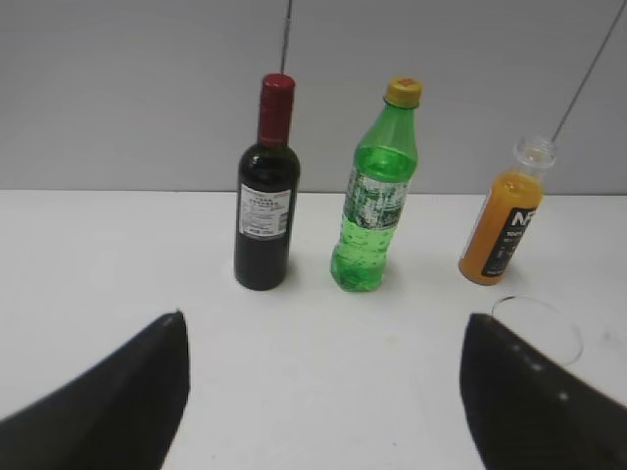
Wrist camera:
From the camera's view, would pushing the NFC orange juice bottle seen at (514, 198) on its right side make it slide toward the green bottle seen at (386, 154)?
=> yes
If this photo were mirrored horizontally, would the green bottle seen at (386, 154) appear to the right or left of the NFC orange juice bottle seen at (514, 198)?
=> right
